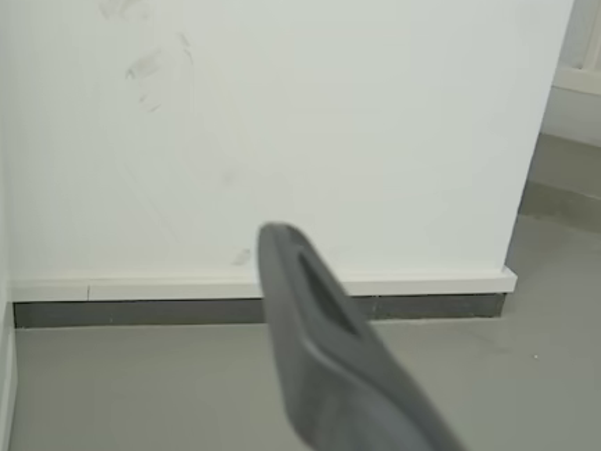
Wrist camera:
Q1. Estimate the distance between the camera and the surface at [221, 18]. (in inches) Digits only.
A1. 32.1

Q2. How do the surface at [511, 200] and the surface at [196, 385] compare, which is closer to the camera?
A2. surface at [196, 385]

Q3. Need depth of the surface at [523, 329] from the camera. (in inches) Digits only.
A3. 43.2

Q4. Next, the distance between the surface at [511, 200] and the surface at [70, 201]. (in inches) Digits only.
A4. 23.5

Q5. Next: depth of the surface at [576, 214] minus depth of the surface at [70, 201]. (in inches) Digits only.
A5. 22.4

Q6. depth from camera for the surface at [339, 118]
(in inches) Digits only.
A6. 35.8

